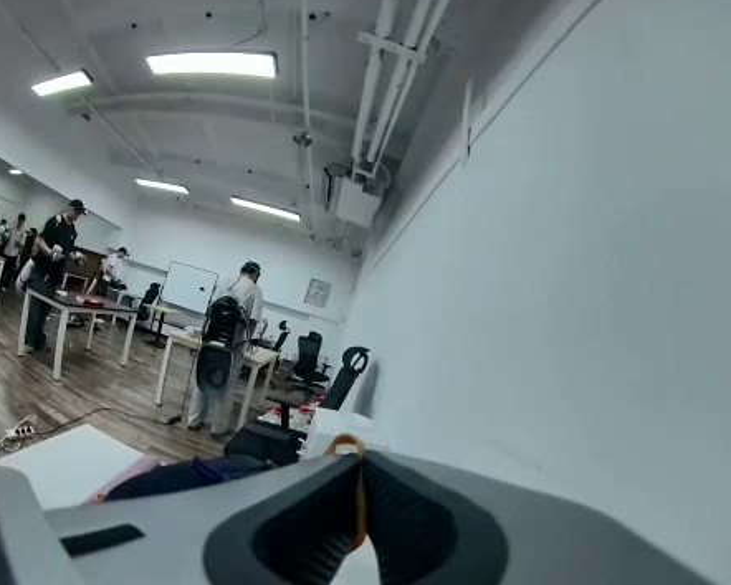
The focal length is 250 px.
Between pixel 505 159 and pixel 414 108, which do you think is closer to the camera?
pixel 505 159

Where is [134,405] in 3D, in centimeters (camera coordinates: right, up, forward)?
(-218.5, -99.0, 166.8)

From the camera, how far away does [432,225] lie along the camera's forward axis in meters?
1.249

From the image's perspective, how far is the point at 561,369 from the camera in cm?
31.6

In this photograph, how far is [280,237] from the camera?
4.644m

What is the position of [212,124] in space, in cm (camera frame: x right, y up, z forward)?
(-207.0, 239.4, 286.5)

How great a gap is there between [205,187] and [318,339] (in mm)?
3570

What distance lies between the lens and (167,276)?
439.2 cm

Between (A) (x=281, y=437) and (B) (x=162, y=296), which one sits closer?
(A) (x=281, y=437)

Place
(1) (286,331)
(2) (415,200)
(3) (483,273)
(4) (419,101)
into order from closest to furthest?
(3) (483,273)
(2) (415,200)
(4) (419,101)
(1) (286,331)

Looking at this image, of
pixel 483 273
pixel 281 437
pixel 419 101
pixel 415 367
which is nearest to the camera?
pixel 483 273

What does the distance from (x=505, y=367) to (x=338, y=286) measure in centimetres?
438.6

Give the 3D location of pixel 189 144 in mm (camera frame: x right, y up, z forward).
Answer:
(-2838, 2530, 3361)

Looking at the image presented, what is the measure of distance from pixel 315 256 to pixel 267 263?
3.031 feet

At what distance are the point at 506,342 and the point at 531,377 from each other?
10.5cm

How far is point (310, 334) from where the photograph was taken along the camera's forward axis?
431.5 cm

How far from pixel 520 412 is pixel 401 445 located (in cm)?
51.3

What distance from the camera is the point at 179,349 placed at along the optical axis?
415.1 cm

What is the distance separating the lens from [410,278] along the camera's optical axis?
134.2 centimetres

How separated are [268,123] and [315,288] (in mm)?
2822

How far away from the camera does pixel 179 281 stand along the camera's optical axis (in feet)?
14.530

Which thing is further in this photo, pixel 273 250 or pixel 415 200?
pixel 273 250

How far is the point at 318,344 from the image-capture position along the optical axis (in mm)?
4300
